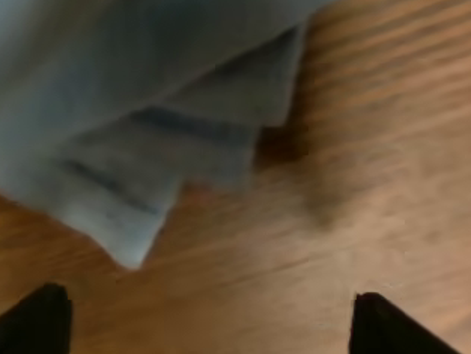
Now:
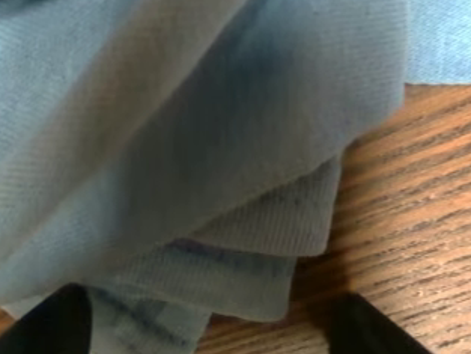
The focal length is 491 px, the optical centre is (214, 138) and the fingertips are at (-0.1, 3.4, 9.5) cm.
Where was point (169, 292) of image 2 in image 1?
[142, 161]
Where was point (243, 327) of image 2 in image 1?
[209, 199]
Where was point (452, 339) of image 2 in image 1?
[395, 209]
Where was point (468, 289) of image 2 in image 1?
[409, 165]
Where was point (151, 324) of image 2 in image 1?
[126, 196]
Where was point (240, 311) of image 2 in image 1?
[207, 181]
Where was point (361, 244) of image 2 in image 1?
[318, 123]
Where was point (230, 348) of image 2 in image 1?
[197, 219]
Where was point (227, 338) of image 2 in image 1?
[195, 209]
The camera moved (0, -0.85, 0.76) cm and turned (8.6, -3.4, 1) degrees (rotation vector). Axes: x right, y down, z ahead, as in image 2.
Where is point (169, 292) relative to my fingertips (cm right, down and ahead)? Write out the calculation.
Match in image 1: (142, 161)
Lens distortion: small
Corrected for the turn = (142, 161) rotated by (-8.6, 3.4, -1) degrees = (172, 237)
Shift in y = 237 - 292 = -55 px
Pixels from centre = 237 - 138 = 99 px
Depth = (focal length * move down - pixels from centre * move ahead) / shift = (491 * (-0.85) - 99 * 0.76) / (-55) = (-417.35 - 75.24) / (-55) = -492.59 / (-55) = 9.0 cm
Right of the camera = (x - centre x) * depth / focal length = (169 - 214) * 9.0 / 491 = -0.8 cm
Down from the camera = (y - centre y) * depth / focal length = (292 - 138) * 9.0 / 491 = 2.8 cm
Offset = (right, down, depth) - fingertips = (-0.8, 2.8, 9.0) - (-0.1, 3.4, 9.5) = (-0.7, -0.6, -0.5) cm
Is that point where the fingertips would close? yes
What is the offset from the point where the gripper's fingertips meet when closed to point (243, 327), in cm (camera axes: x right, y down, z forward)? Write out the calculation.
Match in image 1: (209, 199)
Lens distortion: small
Corrected for the turn = (209, 199) rotated by (-8.6, 3.4, -1) degrees = (240, 276)
Shift in y = 276 - 327 = -51 px
Pixels from centre = 276 - 138 = 138 px
Depth = (focal length * move down - pixels from centre * move ahead) / shift = (491 * (-0.85) - 138 * 0.76) / (-51) = (-417.35 - 104.88) / (-51) = -522.23 / (-51) = 10.2 cm
Right of the camera = (x - centre x) * depth / focal length = (243 - 214) * 10.2 / 491 = 0.6 cm
Down from the camera = (y - centre y) * depth / focal length = (327 - 138) * 10.2 / 491 = 3.9 cm
Offset = (right, down, depth) - fingertips = (0.6, 3.9, 10.2) - (-0.1, 3.4, 9.5) = (0.7, 0.5, 0.7) cm
Is that point where the fingertips would close? yes
